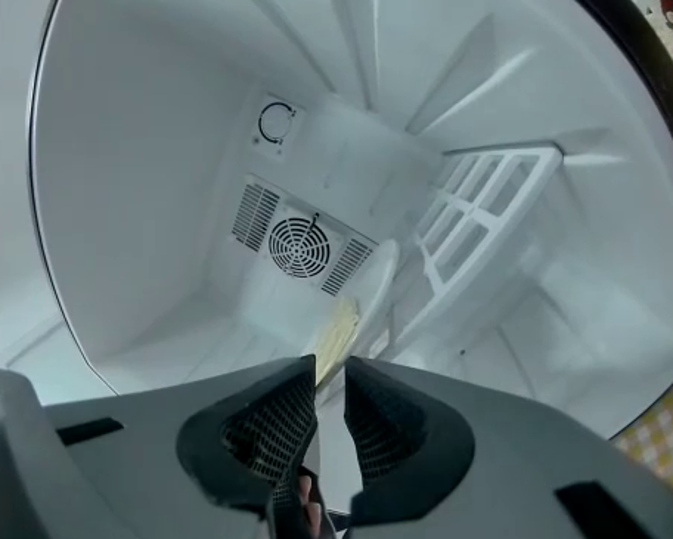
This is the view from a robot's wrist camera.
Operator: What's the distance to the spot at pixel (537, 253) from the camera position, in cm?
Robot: 20.4 cm
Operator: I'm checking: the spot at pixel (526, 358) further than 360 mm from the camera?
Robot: no
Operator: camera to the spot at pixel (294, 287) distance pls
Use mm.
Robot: 310 mm
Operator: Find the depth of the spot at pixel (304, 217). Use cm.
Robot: 25.4 cm
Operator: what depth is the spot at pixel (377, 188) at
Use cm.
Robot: 22.9 cm
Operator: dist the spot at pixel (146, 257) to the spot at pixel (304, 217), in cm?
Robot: 18.5 cm
